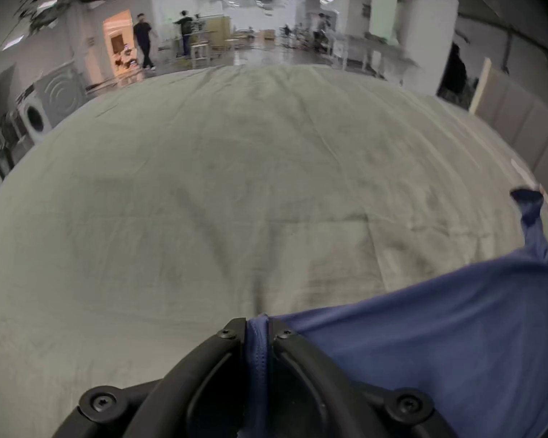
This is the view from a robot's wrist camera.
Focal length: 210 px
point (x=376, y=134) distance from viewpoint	284 mm
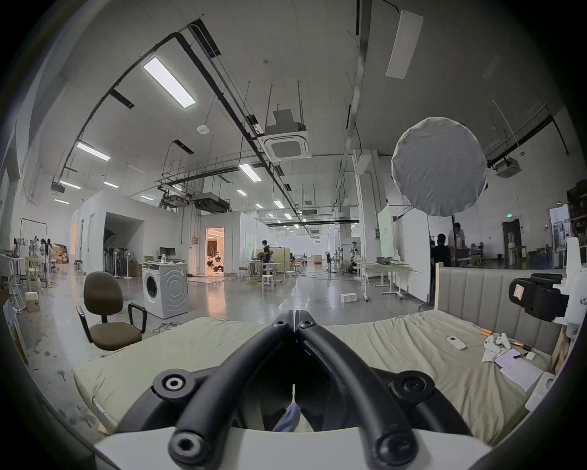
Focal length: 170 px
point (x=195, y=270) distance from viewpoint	6940 mm
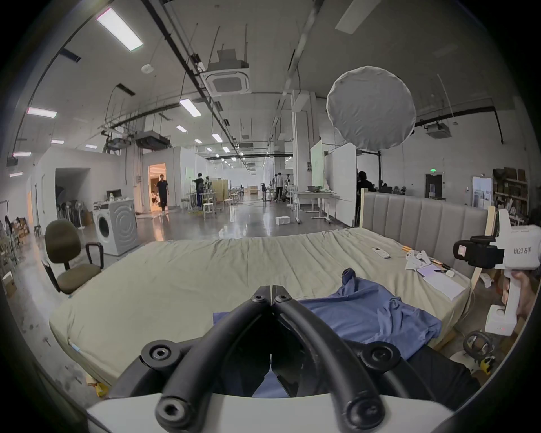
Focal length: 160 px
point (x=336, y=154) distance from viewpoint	3527 mm
